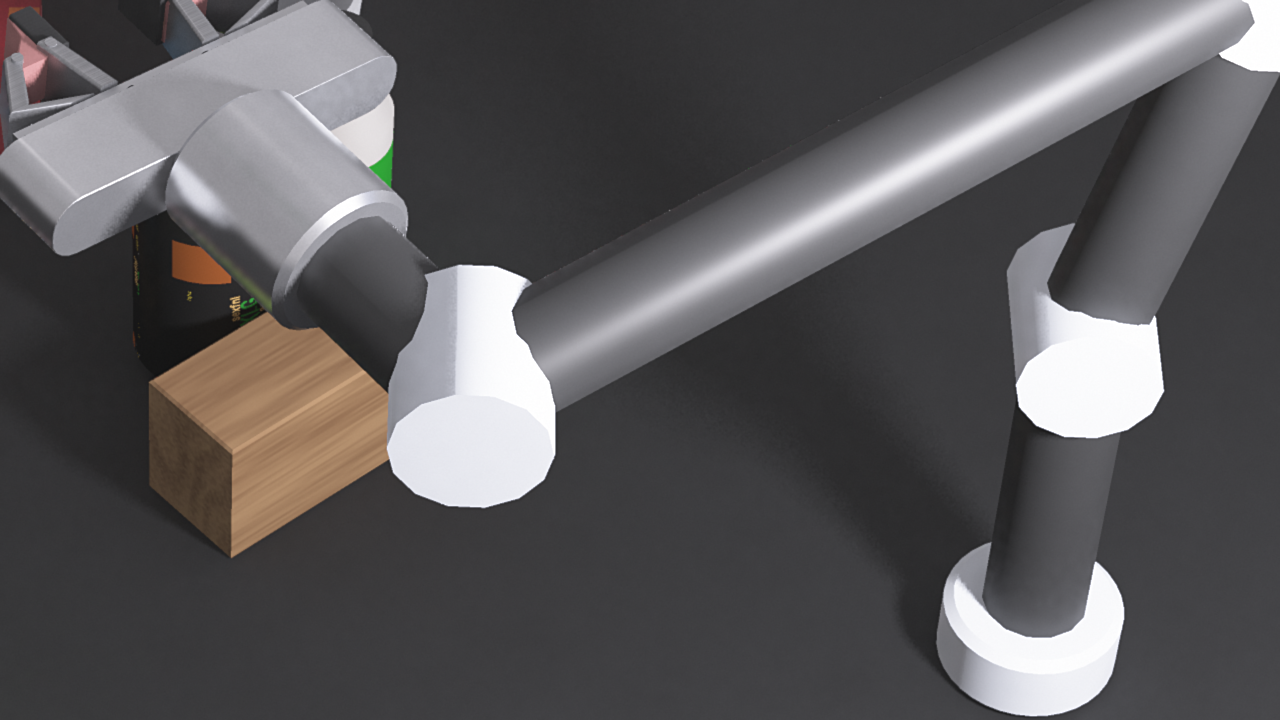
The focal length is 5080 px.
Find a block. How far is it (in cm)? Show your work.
Location: (262, 430)
Opposite edges: (210, 346), (311, 507)
Apparent span = √((311 − 210)² + (507 − 346)²) = 190 px
Physical span ≈ 8.4 cm
Distance = focal length × physical span ÷ apparent span = 5080 × 8.4 ÷ 190 = 224.6 cm
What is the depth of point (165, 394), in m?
2.124
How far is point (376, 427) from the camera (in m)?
2.172
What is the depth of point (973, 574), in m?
2.125
